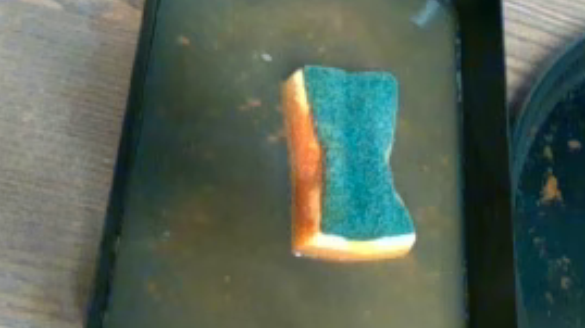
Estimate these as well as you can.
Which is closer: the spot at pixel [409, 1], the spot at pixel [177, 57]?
spot at pixel [177, 57]
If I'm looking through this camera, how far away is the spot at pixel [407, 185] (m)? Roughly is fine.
0.37
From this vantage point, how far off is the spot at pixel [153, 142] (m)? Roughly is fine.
0.33
